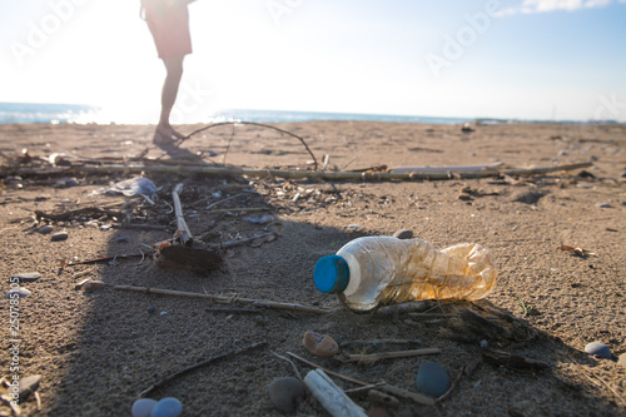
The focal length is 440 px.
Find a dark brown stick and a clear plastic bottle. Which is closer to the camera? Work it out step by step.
Dark brown stick: pixel (200, 366), depth ≈ 37.2 cm
Clear plastic bottle: pixel (405, 272), depth ≈ 46.9 cm
Comparison: 37.2 < 46.9
Closer: dark brown stick
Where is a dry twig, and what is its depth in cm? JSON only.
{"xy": [359, 382], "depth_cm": 35.2}
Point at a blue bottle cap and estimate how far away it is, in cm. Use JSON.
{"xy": [331, 274], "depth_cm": 38.9}
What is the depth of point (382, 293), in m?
0.444
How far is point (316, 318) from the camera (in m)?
0.440
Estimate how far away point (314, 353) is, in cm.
38.6
